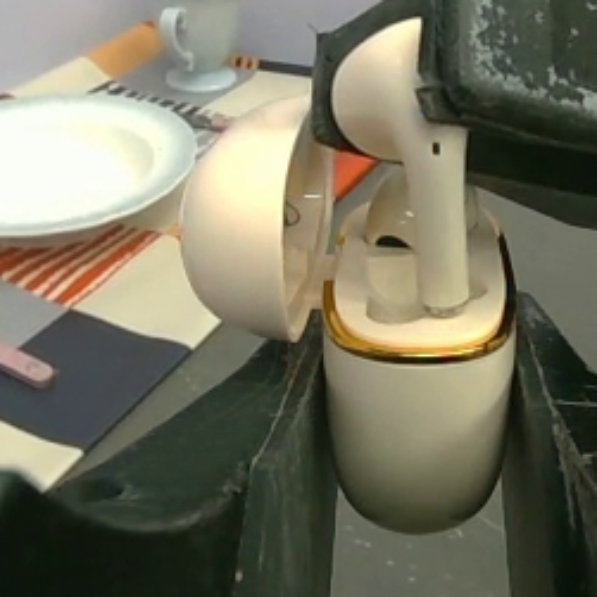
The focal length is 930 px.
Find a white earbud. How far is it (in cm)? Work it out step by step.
Pixel: (379, 112)
Edges: (366, 41), (470, 294)
Size in the image = √((470 - 366)² + (294 - 41)²) = 274 px
Actual size ≈ 3.0 cm
Distance = focal length · actual size / size in the image = 930 · 3.0 / 274 = 10.2 cm
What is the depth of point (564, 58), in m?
0.097
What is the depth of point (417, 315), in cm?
10.2
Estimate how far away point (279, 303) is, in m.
0.098
